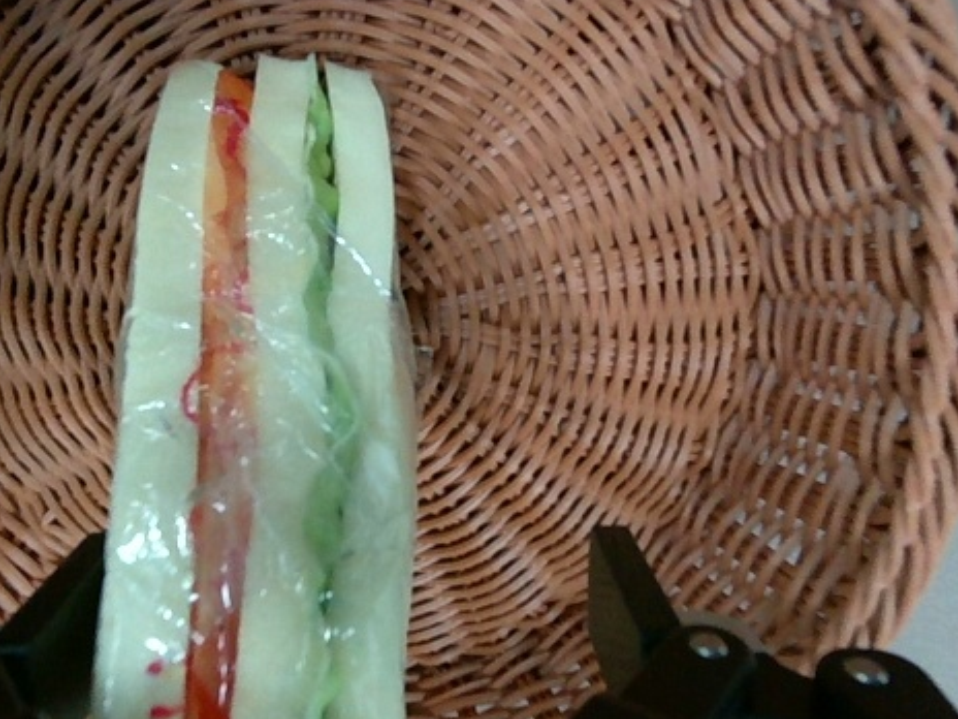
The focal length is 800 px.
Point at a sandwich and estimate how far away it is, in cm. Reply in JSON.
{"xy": [271, 463], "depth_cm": 13.9}
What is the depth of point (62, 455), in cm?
22.0
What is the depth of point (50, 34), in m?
0.194
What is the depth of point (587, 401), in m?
0.214
